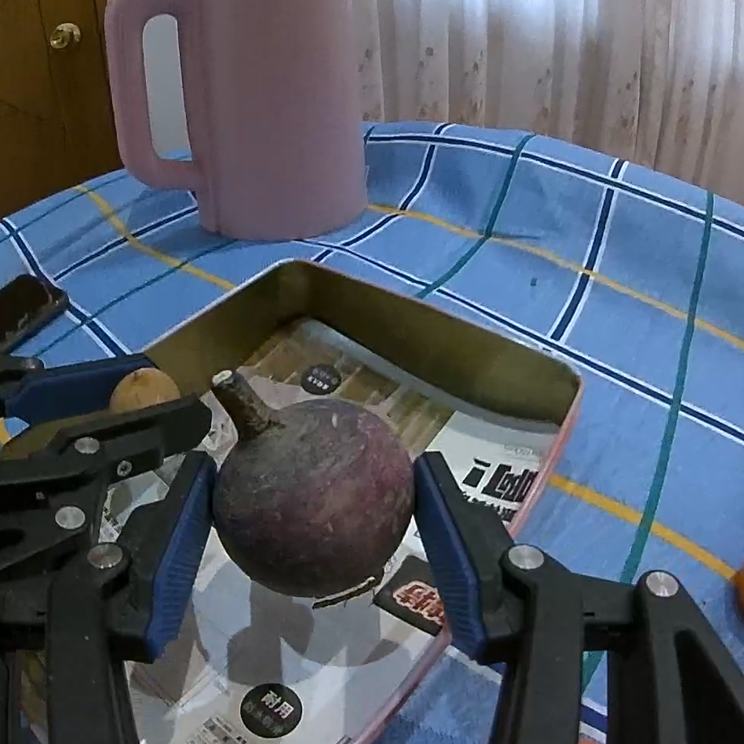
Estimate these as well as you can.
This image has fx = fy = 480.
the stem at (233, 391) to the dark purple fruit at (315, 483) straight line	2.7 cm
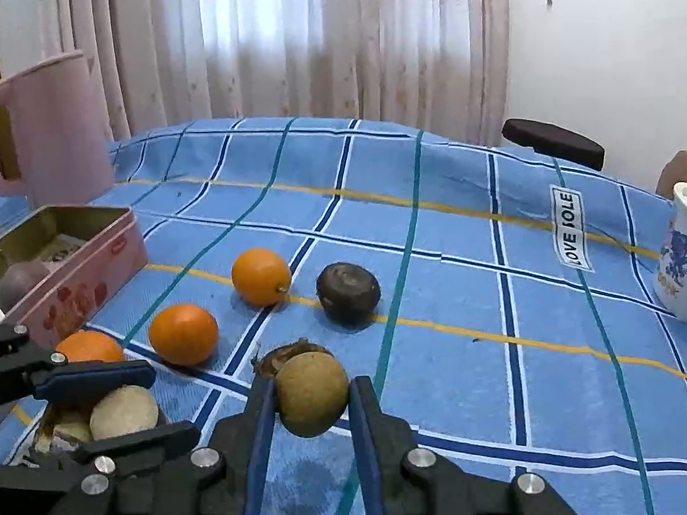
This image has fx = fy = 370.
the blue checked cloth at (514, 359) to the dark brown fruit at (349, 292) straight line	10.5 cm
